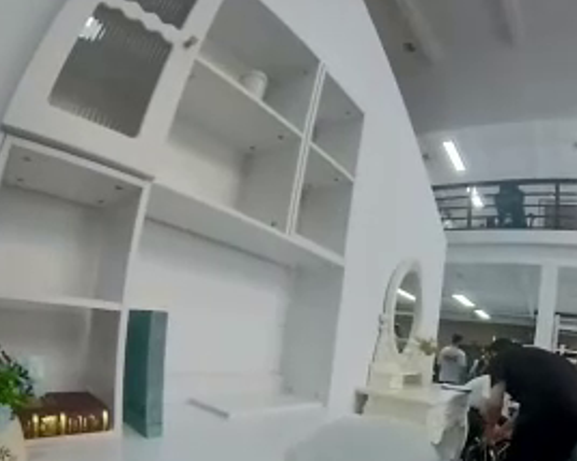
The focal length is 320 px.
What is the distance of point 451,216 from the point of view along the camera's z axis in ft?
16.22

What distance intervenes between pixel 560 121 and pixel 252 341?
5.86 m

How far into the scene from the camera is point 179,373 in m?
0.91

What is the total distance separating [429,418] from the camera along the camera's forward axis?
1.27 meters

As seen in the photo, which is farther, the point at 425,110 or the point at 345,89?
the point at 425,110

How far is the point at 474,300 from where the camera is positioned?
4500 millimetres

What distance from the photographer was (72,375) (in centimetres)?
69.5

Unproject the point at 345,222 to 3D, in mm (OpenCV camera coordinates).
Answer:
(203, -31, 1207)

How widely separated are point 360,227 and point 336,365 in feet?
2.75

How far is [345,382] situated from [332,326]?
61.8 cm

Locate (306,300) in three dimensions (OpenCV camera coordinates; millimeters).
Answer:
(64, 258, 1220)

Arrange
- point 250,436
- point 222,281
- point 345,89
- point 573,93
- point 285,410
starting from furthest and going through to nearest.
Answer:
point 573,93
point 345,89
point 222,281
point 285,410
point 250,436

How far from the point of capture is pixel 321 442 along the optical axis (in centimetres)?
7.6

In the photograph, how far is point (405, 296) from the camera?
2.16 meters

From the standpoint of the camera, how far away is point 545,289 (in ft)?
11.37

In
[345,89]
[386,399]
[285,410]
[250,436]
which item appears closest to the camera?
[250,436]

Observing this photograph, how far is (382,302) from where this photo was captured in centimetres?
185.3

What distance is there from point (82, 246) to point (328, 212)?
0.81 m

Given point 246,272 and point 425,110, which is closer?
point 246,272

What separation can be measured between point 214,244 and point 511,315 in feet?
15.76

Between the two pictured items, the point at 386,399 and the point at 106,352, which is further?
the point at 386,399

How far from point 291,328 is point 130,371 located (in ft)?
2.29

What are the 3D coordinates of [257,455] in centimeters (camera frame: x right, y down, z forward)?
(-7.8, 40.0, 50.8)
